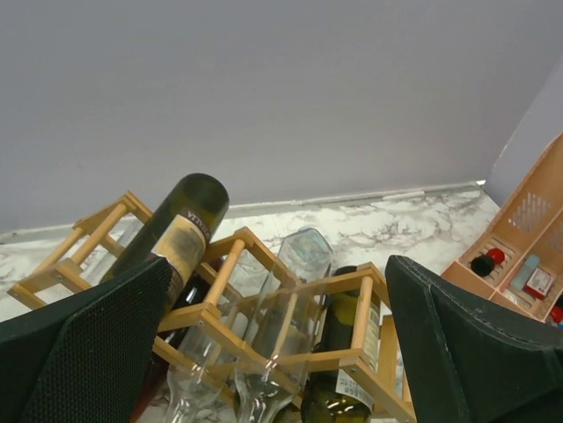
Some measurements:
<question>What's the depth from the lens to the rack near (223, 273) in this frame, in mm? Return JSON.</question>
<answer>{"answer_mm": 409}</answer>
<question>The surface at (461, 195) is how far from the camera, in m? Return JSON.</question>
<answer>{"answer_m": 0.965}</answer>
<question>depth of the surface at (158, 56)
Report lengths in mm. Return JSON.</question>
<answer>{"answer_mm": 575}</answer>
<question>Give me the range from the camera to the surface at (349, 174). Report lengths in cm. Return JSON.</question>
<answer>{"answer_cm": 86.9}</answer>
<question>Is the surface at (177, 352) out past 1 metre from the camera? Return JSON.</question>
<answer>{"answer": false}</answer>
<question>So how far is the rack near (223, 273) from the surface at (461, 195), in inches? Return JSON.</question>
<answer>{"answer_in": 30.5}</answer>
